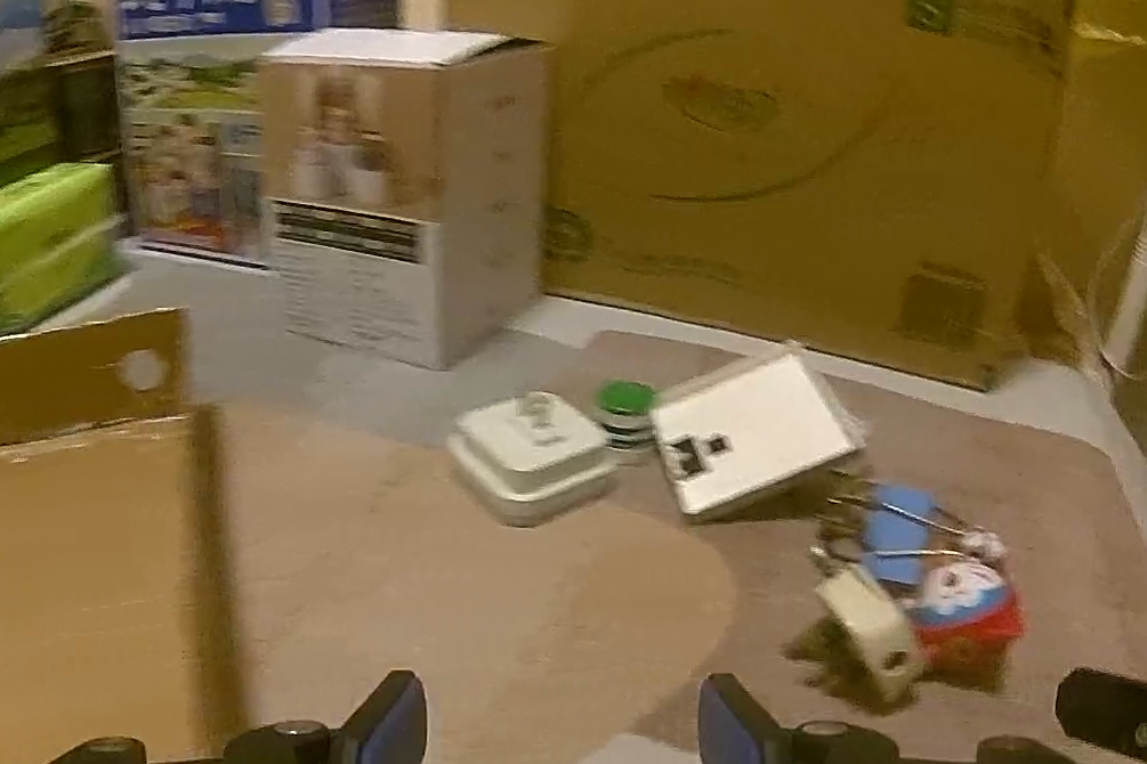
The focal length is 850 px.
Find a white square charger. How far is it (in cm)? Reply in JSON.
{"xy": [534, 457], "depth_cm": 37.7}
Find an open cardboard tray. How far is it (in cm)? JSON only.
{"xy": [201, 492], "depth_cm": 38.4}
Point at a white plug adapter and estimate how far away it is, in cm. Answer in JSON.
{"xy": [865, 640], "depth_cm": 28.3}
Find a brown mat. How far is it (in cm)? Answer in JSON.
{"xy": [543, 606], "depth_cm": 34.0}
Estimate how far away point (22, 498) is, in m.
0.364
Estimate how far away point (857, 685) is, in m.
0.313
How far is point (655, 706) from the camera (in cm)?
30.2
